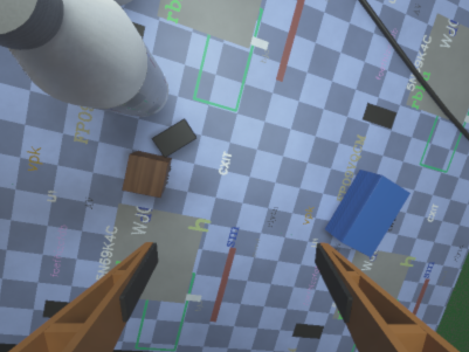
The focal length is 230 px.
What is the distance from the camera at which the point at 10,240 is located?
257 millimetres

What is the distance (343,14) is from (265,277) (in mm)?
342

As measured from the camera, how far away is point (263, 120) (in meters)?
0.273

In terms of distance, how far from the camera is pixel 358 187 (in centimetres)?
29.4

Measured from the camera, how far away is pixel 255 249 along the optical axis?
1.005 feet

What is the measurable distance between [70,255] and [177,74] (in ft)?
0.776

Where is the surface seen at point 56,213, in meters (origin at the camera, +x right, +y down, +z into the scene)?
(-0.193, 0.040, 0.259)

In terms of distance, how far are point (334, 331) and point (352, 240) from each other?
17.4 cm

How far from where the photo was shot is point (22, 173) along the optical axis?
24.5 centimetres

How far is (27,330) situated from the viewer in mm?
281

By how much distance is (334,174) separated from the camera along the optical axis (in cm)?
30.2

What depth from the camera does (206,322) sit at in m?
0.317

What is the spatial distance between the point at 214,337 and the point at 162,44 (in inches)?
14.54

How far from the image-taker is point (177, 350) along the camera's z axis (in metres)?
0.319

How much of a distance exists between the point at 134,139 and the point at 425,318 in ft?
1.701

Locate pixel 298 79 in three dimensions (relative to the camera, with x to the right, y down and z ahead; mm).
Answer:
(77, -116, 269)

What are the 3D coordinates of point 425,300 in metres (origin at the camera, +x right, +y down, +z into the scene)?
(0.307, 0.197, 0.373)
